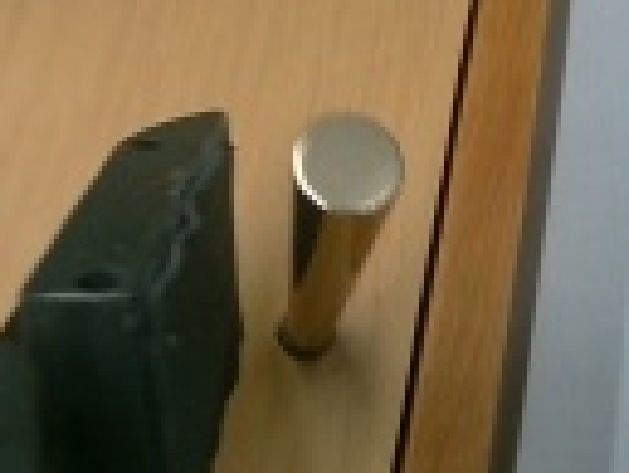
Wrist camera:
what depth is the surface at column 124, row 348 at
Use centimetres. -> ~8.0 centimetres
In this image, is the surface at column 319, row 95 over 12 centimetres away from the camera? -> yes
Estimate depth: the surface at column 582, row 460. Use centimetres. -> ~12.2 centimetres
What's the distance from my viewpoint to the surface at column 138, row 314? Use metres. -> ~0.080 metres
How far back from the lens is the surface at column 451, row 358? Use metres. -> ~0.136 metres
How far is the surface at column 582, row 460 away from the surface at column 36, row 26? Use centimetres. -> ~10.1 centimetres
